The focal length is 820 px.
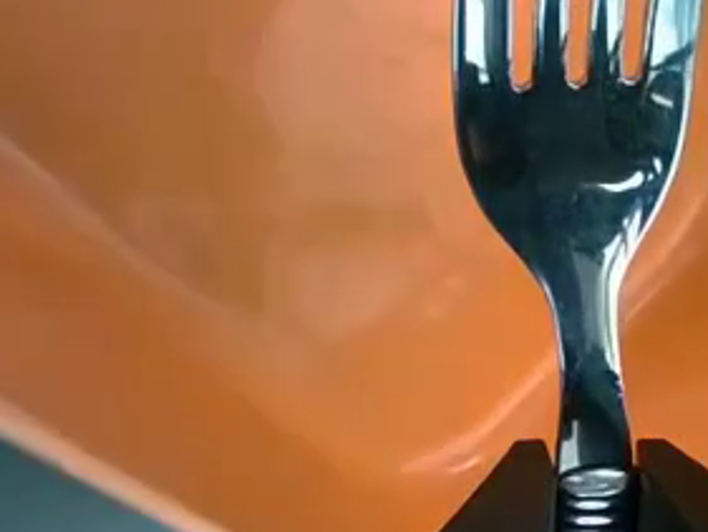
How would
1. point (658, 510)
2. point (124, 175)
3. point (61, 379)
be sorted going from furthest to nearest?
point (124, 175)
point (61, 379)
point (658, 510)

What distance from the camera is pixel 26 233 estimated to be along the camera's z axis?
0.128m

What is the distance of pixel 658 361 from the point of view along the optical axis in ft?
0.596

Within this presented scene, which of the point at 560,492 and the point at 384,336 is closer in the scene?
the point at 560,492

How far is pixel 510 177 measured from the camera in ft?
0.299

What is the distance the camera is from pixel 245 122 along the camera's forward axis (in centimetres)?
14.0

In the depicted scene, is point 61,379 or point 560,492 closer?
point 560,492

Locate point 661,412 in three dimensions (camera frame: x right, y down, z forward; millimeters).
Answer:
(70, 33, 175)

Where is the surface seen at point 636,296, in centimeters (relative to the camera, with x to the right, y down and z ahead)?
(6.9, 0.7, 19.1)

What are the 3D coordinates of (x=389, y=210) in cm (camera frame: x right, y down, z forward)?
(0.7, -1.0, 15.8)

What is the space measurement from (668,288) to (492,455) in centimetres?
5.9

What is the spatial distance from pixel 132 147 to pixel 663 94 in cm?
8.1

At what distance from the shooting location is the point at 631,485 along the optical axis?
8.8cm

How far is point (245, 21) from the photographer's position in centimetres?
13.4

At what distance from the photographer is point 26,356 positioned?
10.9 cm

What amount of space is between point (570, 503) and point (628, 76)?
0.048 m

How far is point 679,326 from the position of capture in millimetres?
183

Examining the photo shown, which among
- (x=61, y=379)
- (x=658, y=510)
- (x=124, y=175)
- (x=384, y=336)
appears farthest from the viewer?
(x=384, y=336)

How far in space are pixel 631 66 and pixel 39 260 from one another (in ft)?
0.285

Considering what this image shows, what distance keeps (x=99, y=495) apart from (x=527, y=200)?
0.361 ft

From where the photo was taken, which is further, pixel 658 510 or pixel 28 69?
pixel 28 69

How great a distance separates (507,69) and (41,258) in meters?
0.075

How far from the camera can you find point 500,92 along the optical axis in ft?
0.297
